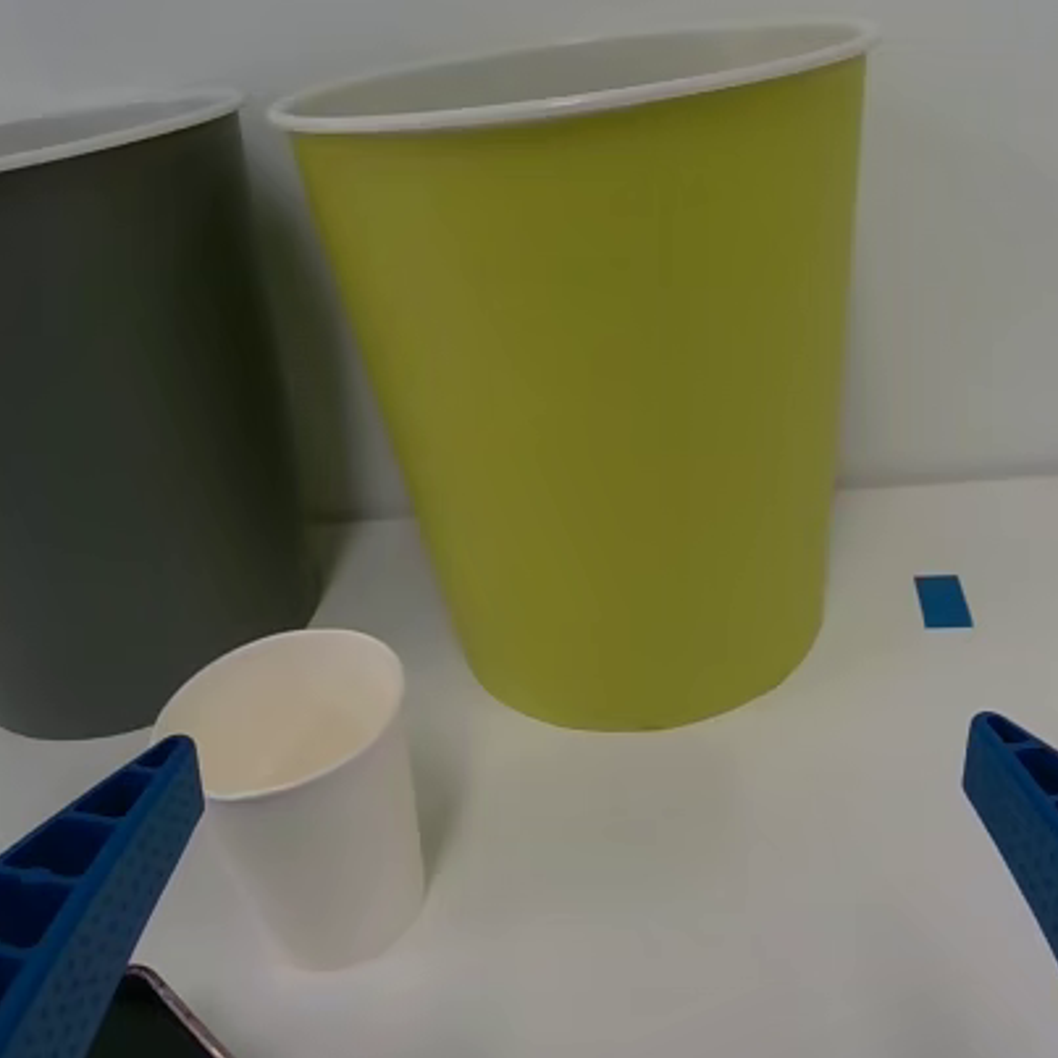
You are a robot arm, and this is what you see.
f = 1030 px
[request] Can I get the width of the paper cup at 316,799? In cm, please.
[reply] 5.7
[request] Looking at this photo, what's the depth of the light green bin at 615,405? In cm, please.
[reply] 31.8
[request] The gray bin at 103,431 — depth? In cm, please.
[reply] 36.9
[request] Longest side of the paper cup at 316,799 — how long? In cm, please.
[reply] 10.0
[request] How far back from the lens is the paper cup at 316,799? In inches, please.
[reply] 10.5
